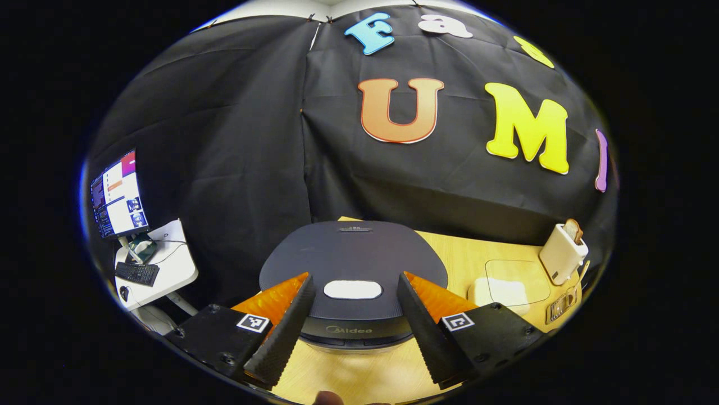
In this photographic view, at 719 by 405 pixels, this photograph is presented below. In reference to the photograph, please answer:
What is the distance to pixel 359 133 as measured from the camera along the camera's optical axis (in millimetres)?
601

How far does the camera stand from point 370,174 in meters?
0.608

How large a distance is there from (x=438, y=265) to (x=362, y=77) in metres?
0.744

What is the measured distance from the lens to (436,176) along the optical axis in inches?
20.01

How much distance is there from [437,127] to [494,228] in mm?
429

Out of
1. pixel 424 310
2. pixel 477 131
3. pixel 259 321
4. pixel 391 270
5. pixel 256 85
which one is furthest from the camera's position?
pixel 256 85

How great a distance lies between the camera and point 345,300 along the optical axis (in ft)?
0.425

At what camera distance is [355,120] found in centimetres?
59.7

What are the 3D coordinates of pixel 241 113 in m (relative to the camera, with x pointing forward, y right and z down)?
(0.496, -0.460, -0.407)

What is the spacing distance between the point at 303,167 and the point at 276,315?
73.4 cm

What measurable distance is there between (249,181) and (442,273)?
727 millimetres

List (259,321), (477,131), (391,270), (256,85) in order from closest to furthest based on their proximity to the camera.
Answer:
1. (259,321)
2. (391,270)
3. (477,131)
4. (256,85)

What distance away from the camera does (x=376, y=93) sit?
0.530 m

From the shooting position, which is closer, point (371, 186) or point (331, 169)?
point (371, 186)

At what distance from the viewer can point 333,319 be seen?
109 mm

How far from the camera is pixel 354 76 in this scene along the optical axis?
54.4 cm

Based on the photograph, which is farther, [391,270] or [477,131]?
[477,131]

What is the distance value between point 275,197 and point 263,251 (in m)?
0.308

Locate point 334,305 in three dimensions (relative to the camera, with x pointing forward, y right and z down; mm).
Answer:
(123, -20, 94)

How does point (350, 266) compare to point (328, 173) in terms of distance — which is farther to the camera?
point (328, 173)

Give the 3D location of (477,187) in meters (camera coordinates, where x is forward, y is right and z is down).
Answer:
(0.453, 0.361, -0.059)

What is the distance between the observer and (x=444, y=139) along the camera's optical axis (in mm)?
466

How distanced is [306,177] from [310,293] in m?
0.699
